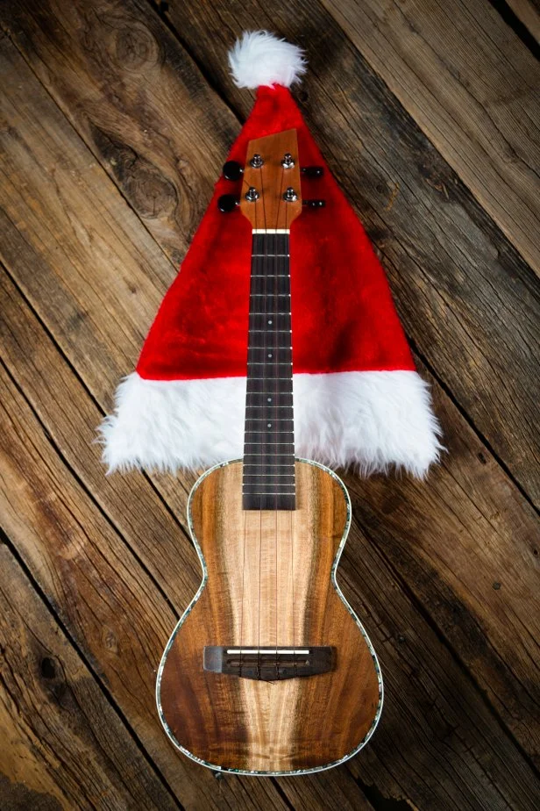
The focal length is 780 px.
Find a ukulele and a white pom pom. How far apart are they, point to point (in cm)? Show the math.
Ukulele: at (270, 550), depth: about 70.2 cm
White pom pom: at (266, 61), depth: about 79.3 cm
Gap in the image plane: about 47.8 cm
Depth gap = 79.3 - 70.2 = 9.1 cm
Straight-line distance = sqrt(gap in the image plane^2 + depth gap^2) = sqrt(47.8^2 + 9.1^2) = 48.7 cm
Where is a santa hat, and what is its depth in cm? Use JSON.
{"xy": [325, 323], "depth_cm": 79.0}
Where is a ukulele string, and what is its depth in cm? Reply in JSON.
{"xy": [262, 412], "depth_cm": 72.2}
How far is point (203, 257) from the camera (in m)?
0.795
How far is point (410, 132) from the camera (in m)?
0.844
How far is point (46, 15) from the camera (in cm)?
85.0
